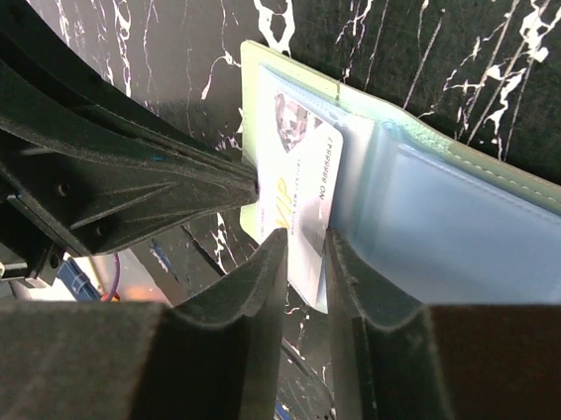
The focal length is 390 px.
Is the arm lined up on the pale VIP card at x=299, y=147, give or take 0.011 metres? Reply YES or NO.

NO

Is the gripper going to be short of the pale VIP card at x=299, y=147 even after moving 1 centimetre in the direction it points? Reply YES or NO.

YES

